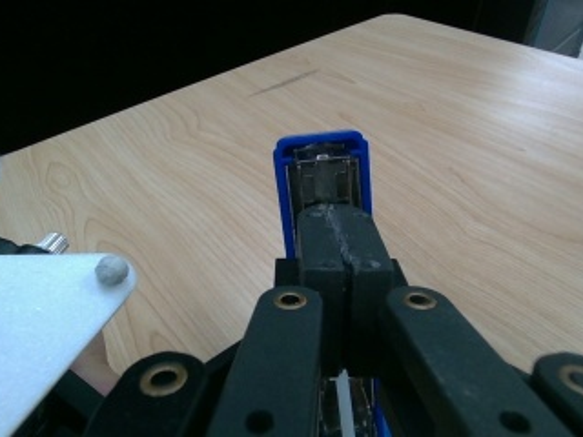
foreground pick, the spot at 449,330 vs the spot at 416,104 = The spot at 449,330
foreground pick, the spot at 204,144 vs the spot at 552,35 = The spot at 204,144
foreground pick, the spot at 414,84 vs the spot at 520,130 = The spot at 520,130
